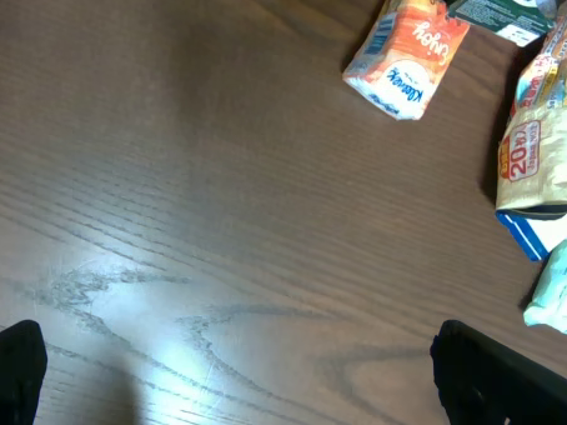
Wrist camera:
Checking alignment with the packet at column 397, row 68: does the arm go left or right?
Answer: right
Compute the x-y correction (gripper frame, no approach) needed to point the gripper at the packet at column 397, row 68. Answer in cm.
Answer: right by 9.8 / up by 3.7
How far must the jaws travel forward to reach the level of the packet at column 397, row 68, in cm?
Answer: 18.4
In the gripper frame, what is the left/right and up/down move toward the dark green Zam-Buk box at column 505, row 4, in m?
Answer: right by 0.160 / up by 0.072
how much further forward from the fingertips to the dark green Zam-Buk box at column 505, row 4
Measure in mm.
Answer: 194
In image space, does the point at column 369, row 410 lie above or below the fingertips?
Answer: below
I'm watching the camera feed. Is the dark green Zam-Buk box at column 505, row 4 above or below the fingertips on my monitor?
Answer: above
